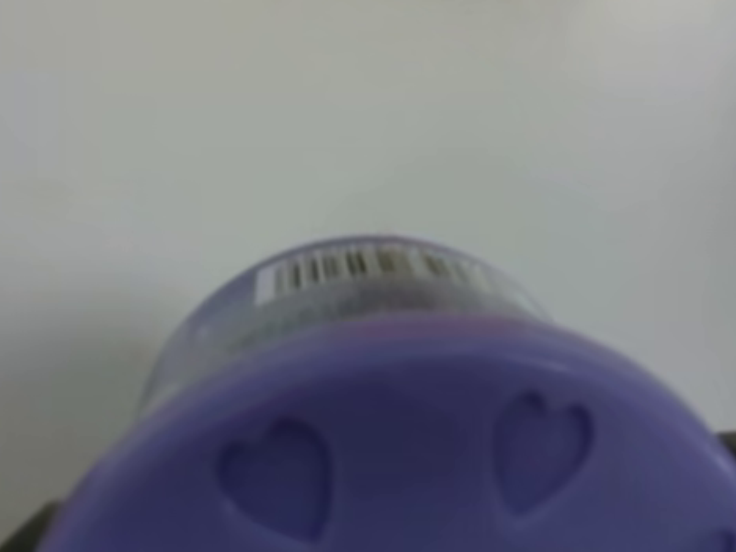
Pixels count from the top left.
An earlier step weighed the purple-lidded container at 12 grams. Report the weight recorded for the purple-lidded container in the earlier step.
12 grams
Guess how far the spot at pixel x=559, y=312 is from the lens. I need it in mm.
251
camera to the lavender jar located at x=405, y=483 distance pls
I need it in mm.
79
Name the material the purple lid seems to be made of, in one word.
Plastic
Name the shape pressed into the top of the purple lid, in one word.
Hearts
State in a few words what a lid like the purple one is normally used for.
Closing a container
